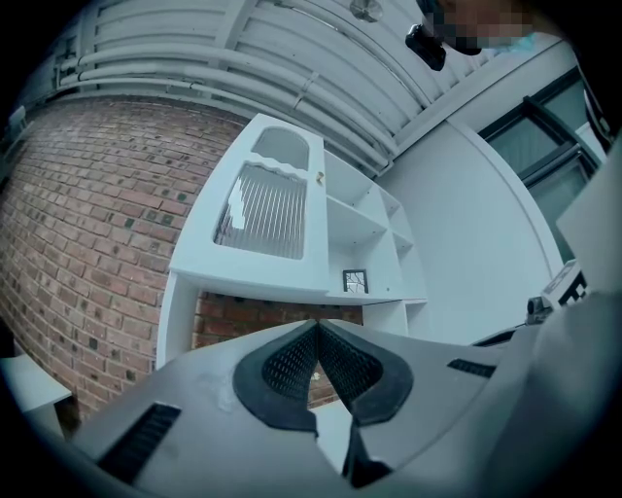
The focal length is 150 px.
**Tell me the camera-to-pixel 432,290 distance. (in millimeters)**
~843 millimetres

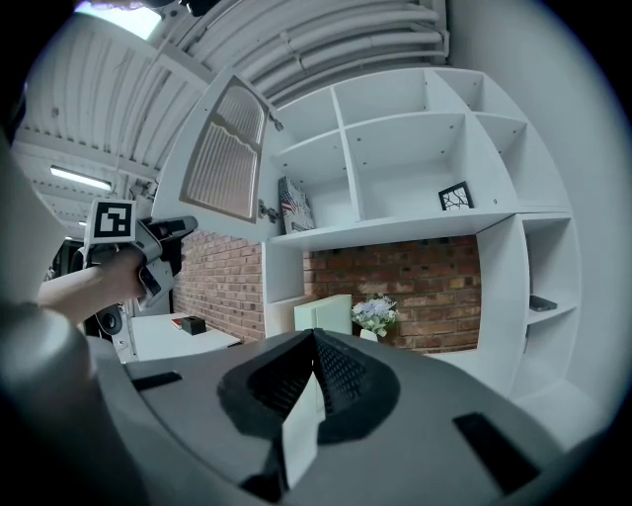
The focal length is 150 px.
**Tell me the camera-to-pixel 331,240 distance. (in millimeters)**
~450 millimetres

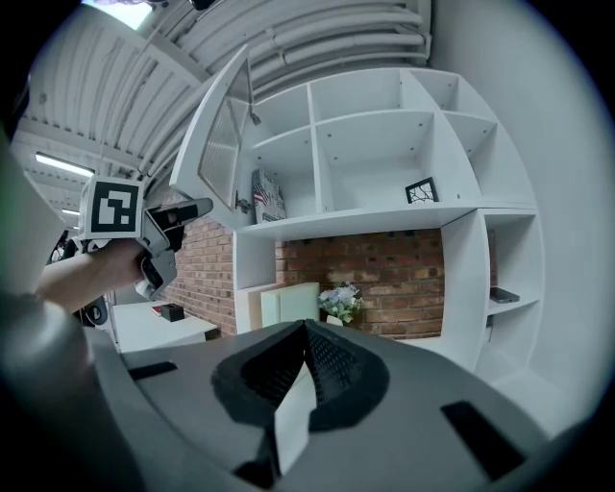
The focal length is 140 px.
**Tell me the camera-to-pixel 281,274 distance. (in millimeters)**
~698 millimetres

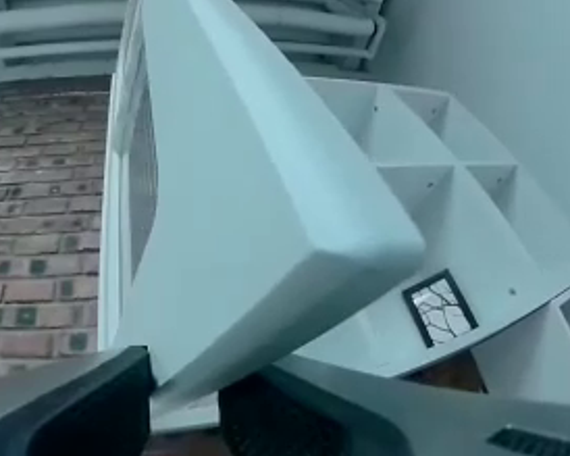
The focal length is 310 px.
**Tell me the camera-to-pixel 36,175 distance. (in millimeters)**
~652 millimetres

